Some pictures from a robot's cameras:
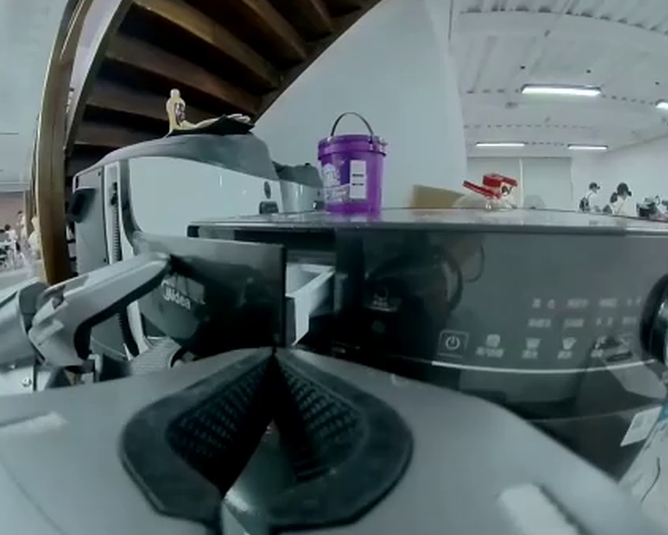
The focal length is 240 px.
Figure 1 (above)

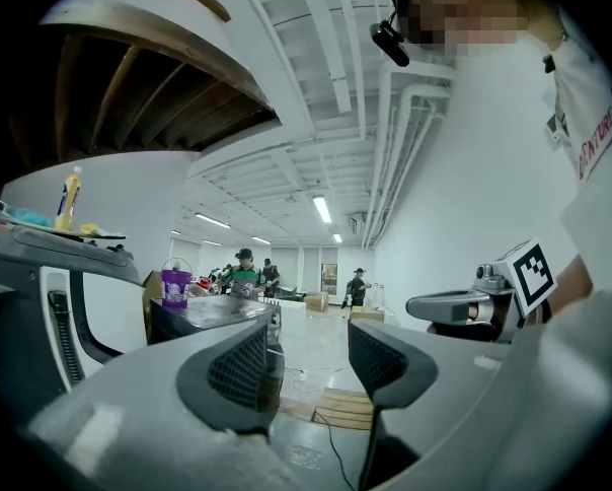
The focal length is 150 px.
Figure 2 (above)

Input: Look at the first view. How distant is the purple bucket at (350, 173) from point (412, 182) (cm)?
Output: 115.5 cm.
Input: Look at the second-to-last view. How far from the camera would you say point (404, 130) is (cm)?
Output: 141.4 cm.
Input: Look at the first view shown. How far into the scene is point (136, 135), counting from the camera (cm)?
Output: 104.8 cm.
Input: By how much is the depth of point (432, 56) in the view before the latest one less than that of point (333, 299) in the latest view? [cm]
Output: 347.5 cm.
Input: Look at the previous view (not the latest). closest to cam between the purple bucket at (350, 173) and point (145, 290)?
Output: Point (145, 290).
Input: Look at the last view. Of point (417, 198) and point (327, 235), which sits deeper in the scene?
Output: Point (327, 235).
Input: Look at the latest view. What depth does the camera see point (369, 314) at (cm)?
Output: 283.0 cm.
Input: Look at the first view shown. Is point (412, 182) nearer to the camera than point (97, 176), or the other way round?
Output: Point (97, 176).
